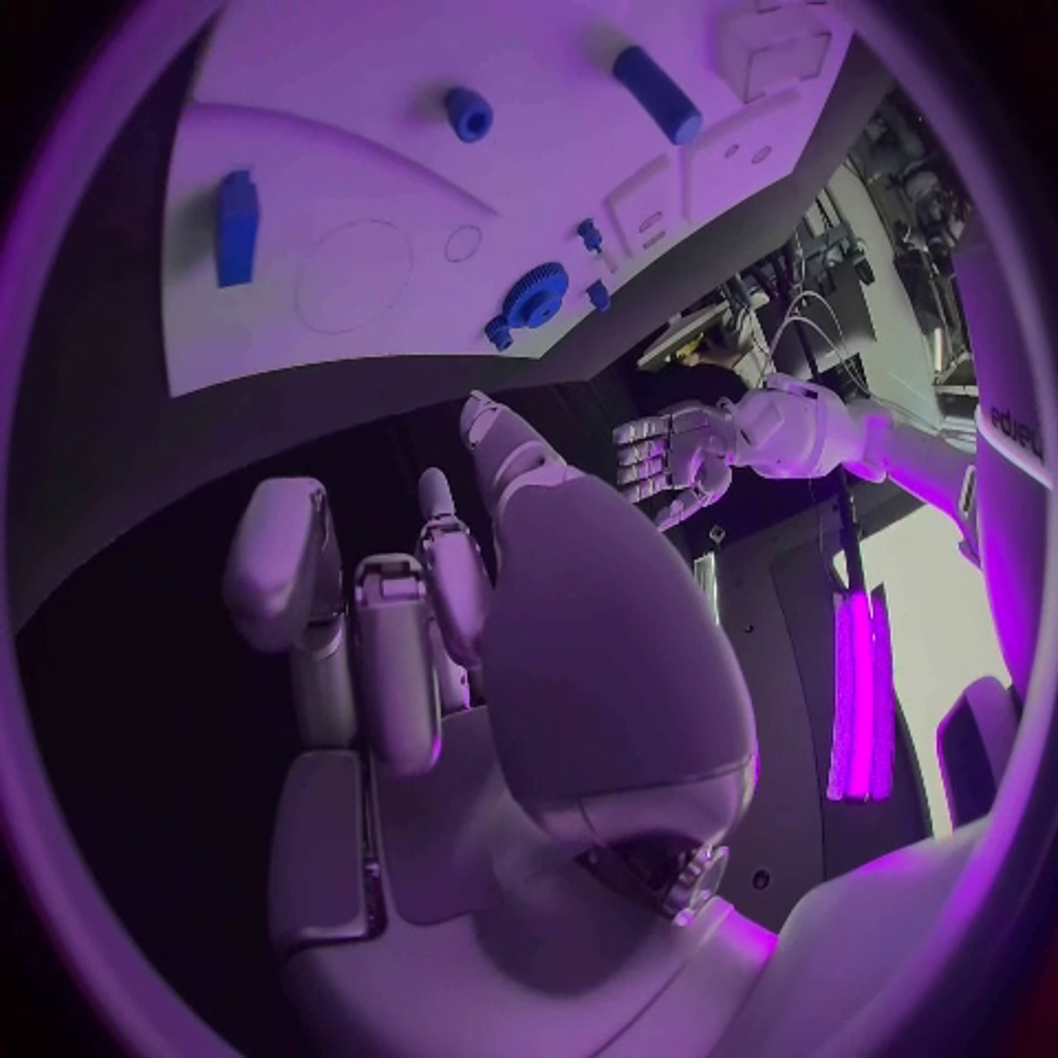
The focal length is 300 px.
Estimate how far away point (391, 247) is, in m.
0.11
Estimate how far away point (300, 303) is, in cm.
10.2
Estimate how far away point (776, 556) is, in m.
1.97
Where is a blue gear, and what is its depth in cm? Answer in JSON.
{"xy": [530, 298], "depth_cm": 21.1}
